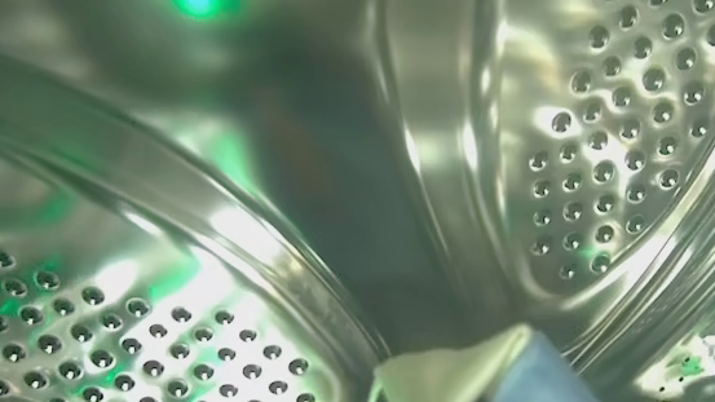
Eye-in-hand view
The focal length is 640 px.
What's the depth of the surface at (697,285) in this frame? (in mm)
It's 298 millimeters away.
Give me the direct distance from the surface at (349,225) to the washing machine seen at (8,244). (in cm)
Straight line: 14.5 centimeters.
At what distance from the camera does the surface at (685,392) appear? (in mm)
Its depth is about 286 millimeters.
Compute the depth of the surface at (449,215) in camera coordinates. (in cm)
About 27.7 centimeters from the camera.
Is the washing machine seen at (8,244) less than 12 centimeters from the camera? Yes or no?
No
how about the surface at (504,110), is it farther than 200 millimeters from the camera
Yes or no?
Yes
